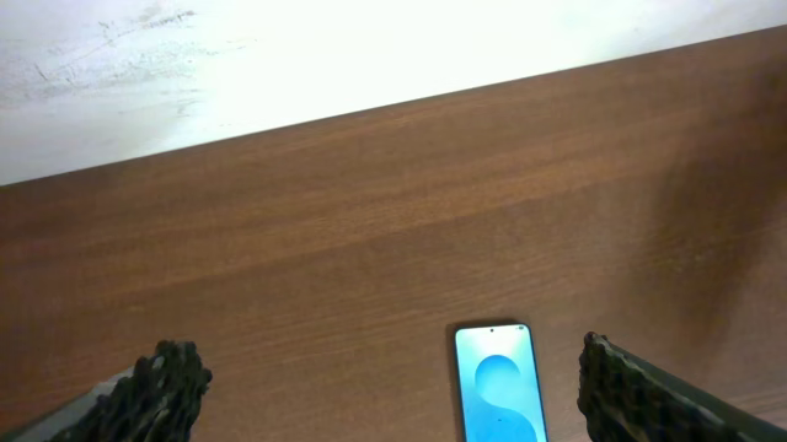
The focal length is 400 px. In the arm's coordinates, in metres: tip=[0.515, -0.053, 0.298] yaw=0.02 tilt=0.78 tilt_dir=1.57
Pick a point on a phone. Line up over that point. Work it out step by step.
Phone: at (496, 355)
Going straight down, the gripper lands at: (387, 356)
Error right in the picture ≈ 0.103 m
Error up in the picture ≈ 0.001 m
Picture right, in the arm's axes = (cos(yaw), sin(yaw)) = (cos(0.02), sin(0.02)) = (1.000, 0.020)
Picture up, in the arm's axes = (-sin(yaw), cos(yaw)) = (-0.020, 1.000)
Move = error right × picture right + error up × picture up = 0.103 × (1.000, 0.020) + 0.001 × (-0.020, 1.000) = (0.103, 0.003) m
New position = tip + move = (0.515, -0.053) + (0.103, 0.003) = (0.618, -0.050) m
Distance to move = √(0.103² + 0.003²) = 0.103 m
Lined up before the move (within 0.02 m)? 0.103 ≥ 0.02, so no
